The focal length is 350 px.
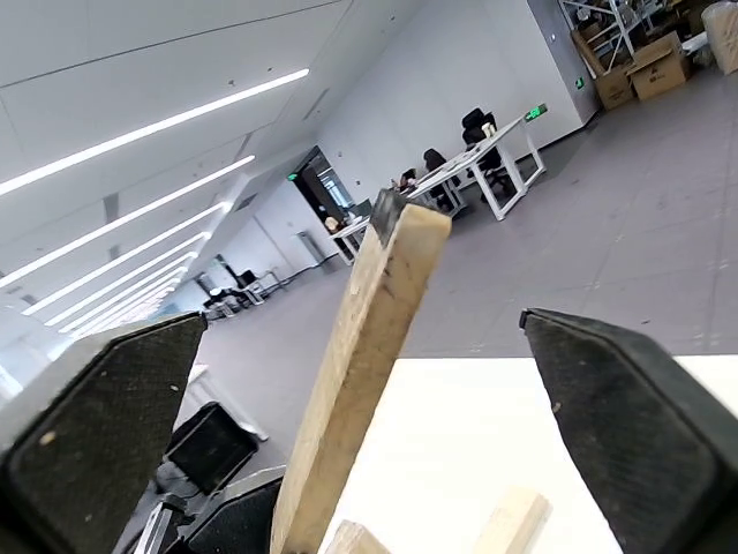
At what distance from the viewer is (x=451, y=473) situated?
18.52 inches

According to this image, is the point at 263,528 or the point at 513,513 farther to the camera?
the point at 513,513

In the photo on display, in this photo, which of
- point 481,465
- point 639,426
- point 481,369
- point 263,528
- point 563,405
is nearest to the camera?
point 639,426

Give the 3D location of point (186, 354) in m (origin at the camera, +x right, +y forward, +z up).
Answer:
(-0.043, 0.085, -0.014)

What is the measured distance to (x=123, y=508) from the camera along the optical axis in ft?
0.204

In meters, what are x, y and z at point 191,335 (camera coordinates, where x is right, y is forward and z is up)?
(-0.043, 0.087, -0.009)

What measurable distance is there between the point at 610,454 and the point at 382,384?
0.044 metres

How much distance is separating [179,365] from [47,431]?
0.034 metres

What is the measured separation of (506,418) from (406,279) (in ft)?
1.610

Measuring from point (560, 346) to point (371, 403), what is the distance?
4.5 centimetres

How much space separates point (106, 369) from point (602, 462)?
0.297 feet

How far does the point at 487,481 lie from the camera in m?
0.429

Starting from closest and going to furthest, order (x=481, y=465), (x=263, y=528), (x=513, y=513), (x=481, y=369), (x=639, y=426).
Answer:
(x=639, y=426), (x=263, y=528), (x=513, y=513), (x=481, y=465), (x=481, y=369)

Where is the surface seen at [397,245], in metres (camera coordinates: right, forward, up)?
(0.006, 0.069, 0.010)

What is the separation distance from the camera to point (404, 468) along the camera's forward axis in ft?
1.743

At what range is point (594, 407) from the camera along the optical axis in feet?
0.222

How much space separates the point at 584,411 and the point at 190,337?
0.090m

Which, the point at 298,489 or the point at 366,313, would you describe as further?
the point at 298,489

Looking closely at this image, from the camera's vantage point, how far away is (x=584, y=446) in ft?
0.234

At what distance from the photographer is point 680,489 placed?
48 mm

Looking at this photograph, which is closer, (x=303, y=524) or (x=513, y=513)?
(x=303, y=524)

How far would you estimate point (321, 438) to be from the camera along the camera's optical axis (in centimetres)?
8.3

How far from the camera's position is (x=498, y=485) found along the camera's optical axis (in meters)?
0.415
